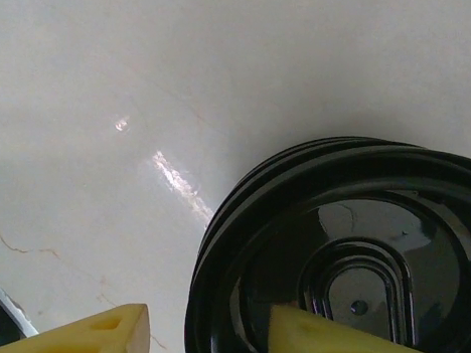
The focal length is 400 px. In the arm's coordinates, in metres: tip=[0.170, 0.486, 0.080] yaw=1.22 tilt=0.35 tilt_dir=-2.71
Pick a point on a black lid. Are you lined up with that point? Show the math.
Black lid: at (396, 240)
Spot straight below the gripper: (208, 317)
Error right in the image ≈ 0.044 m
Error up in the image ≈ 0.015 m
Image right, in the arm's axes = (cos(yaw), sin(yaw)) = (cos(1.22), sin(1.22)) = (0.344, 0.939)
Image up, in the arm's axes = (-sin(yaw), cos(yaw)) = (-0.939, 0.344)
Move = error right × image right + error up × image up = 0.044 × (0.344, 0.939) + 0.015 × (-0.939, 0.344) = (0.001, 0.046) m
New position = tip + move = (0.170, 0.486) + (0.001, 0.046) = (0.171, 0.532) m
Length of the move = √(0.001² + 0.046²) = 0.046 m
Lined up (within 0.02 m)? 0.046 ≥ 0.02, so no
